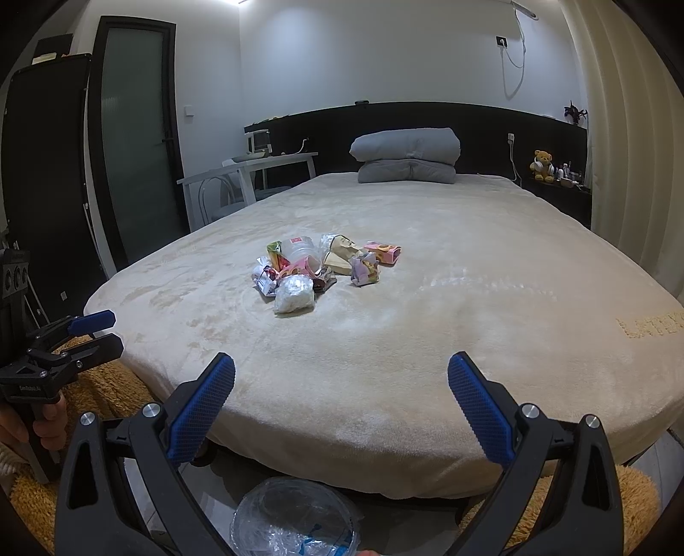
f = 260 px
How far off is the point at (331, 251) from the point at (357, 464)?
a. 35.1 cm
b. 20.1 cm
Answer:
a.
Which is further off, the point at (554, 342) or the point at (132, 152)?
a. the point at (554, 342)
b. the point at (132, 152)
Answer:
b.
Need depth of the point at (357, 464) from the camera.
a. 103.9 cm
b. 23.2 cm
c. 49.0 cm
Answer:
b.
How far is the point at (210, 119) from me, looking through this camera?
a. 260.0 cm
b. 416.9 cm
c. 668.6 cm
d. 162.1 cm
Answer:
d.
